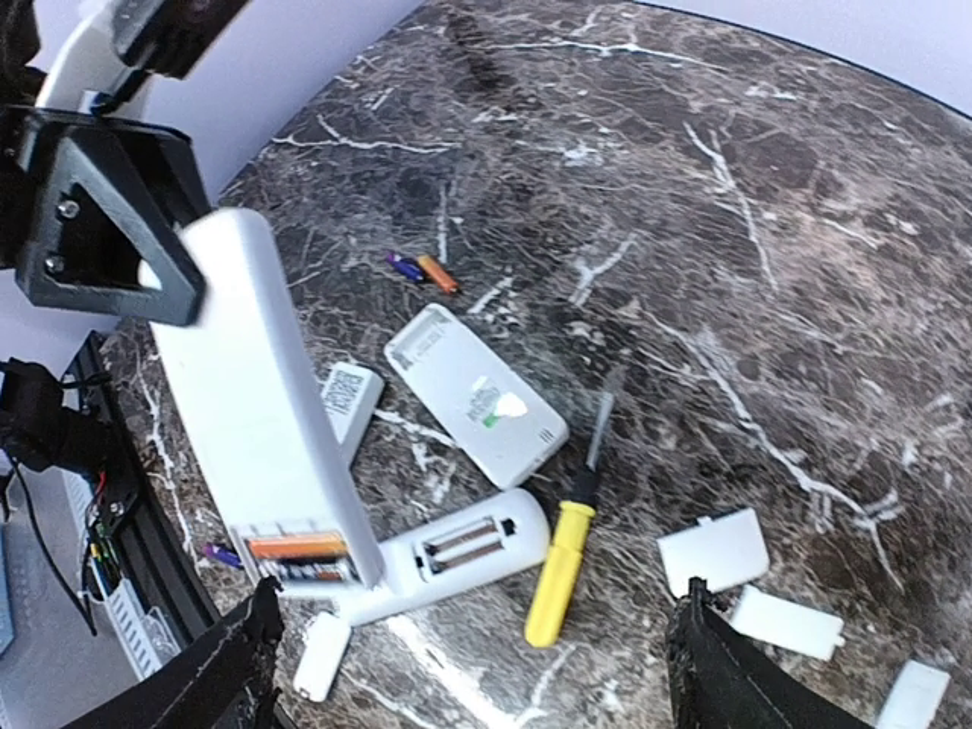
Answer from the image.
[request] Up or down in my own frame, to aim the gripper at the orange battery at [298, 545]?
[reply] Down.
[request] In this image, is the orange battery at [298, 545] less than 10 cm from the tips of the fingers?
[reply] Yes.
